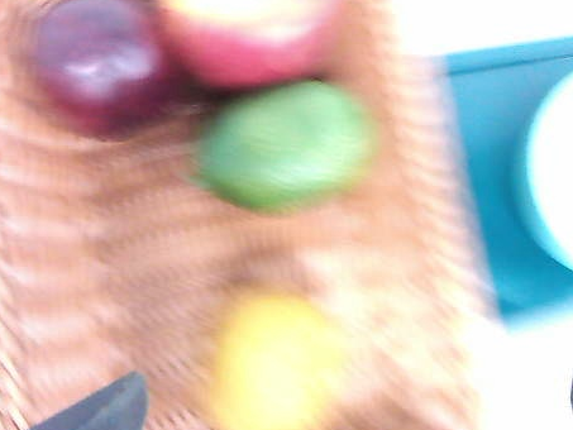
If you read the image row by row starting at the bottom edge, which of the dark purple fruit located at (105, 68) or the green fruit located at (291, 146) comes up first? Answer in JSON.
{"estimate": "the green fruit"}

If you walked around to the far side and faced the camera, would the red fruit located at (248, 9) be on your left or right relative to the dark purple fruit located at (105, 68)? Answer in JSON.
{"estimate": "left"}

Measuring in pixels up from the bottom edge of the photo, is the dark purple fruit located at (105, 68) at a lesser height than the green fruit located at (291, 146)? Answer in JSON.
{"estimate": "no"}

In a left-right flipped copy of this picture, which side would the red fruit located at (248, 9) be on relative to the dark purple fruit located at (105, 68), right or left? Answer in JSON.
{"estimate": "left"}

